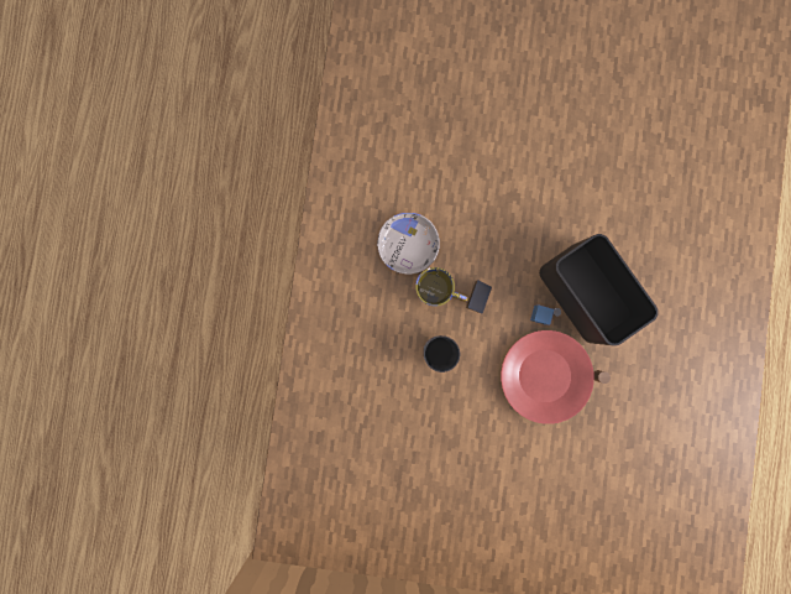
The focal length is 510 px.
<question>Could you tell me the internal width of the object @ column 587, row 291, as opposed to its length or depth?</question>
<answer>approx. 11.6 centimeters</answer>
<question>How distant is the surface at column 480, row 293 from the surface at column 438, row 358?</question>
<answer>approx. 17.1 centimeters</answer>
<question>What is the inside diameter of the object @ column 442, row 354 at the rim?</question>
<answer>approx. 7.0 centimeters</answer>
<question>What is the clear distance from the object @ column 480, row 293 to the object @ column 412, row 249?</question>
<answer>approx. 10.4 centimeters</answer>
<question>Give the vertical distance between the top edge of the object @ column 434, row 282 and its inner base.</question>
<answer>approx. 6.4 centimeters</answer>
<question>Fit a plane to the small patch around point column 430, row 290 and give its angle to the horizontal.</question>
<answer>approx. 0°</answer>
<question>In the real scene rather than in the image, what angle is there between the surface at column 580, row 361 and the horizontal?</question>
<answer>approx. 27°</answer>
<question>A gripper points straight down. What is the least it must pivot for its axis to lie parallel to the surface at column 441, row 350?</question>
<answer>approx. 90°</answer>
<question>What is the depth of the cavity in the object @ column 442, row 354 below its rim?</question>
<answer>approx. 8.7 centimeters</answer>
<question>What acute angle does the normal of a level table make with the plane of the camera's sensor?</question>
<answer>approx. 87°</answer>
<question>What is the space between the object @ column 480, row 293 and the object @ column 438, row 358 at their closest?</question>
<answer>approx. 8.0 centimeters</answer>
